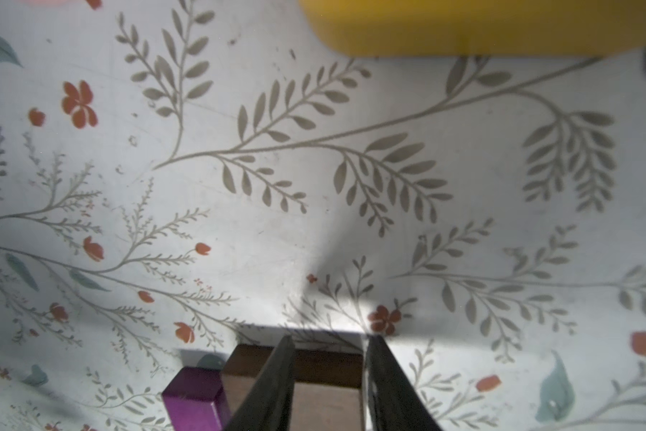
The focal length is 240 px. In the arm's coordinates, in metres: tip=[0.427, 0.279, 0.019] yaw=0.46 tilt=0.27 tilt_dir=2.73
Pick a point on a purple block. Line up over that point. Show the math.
Purple block: pixel (195, 400)
Going straight down, the gripper lands at: (339, 335)
Gap right in the picture ≈ -0.063 m
Gap up in the picture ≈ -0.031 m
Picture right, in the arm's axes = (cos(yaw), sin(yaw)) = (cos(0.46), sin(0.46)) = (0.896, 0.444)
Picture up, in the arm's axes = (-sin(yaw), cos(yaw)) = (-0.444, 0.896)
Move = gap right × picture right + gap up × picture up = -0.063 × (0.896, 0.444) + (-0.031) × (-0.444, 0.896) = (-0.043, -0.056) m
Target = tip + move = (0.427, 0.279) + (-0.043, -0.056) = (0.384, 0.223) m
Distance to move = √((-0.043)² + (-0.056)²) = 0.071 m
Lined up to begin with (within 0.02 m)? 0.071 ≥ 0.02, so no
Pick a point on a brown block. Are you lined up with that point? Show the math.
Brown block: pixel (326, 401)
Going straight down, the gripper lands at: (339, 335)
Gap right in the picture ≈ -0.002 m
Gap up in the picture ≈ -0.018 m
Picture right, in the arm's axes = (cos(yaw), sin(yaw)) = (cos(0.46), sin(0.46)) = (0.896, 0.444)
Picture up, in the arm's axes = (-sin(yaw), cos(yaw)) = (-0.444, 0.896)
Move = gap right × picture right + gap up × picture up = -0.002 × (0.896, 0.444) + (-0.018) × (-0.444, 0.896) = (0.006, -0.017) m
Target = tip + move = (0.427, 0.279) + (0.006, -0.017) = (0.433, 0.262) m
Distance to move = √(0.006² + (-0.017)²) = 0.018 m
Lined up (within 0.02 m)? 0.018 < 0.02, so yes
